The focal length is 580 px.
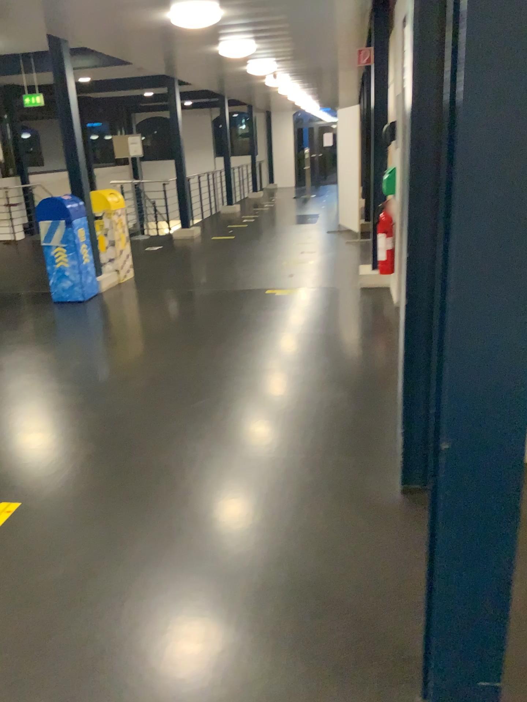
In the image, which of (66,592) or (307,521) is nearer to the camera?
(66,592)

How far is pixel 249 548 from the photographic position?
2.19 m

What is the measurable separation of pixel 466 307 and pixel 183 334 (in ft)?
12.3

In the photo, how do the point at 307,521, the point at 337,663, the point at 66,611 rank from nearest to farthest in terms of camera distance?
1. the point at 337,663
2. the point at 66,611
3. the point at 307,521

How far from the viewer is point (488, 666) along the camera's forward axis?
4.48ft

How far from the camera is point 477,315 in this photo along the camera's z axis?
1.09 meters

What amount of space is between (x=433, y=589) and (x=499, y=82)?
105 centimetres

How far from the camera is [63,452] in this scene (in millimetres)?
2963

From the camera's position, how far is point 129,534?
2.31 m

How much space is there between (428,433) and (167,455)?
4.20 ft

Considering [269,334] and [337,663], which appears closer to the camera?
[337,663]

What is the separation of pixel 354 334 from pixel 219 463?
6.71ft

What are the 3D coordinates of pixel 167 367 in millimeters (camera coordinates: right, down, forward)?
(-659, 168, 4055)

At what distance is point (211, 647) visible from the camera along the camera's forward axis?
5.81 feet

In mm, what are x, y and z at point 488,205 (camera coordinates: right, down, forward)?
(397, -242, 1025)

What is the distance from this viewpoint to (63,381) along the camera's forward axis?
390 centimetres

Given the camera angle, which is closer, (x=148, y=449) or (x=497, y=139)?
(x=497, y=139)

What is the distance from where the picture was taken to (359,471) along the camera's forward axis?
2.66m

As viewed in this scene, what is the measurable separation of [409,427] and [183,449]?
1.16 m

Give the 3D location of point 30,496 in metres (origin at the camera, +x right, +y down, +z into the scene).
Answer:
(-1.03, 0.68, 2.60)

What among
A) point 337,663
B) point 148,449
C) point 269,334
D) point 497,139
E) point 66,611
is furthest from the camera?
point 269,334

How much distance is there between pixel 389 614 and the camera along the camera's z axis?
6.08 ft

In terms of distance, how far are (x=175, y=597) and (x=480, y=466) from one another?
4.05 ft
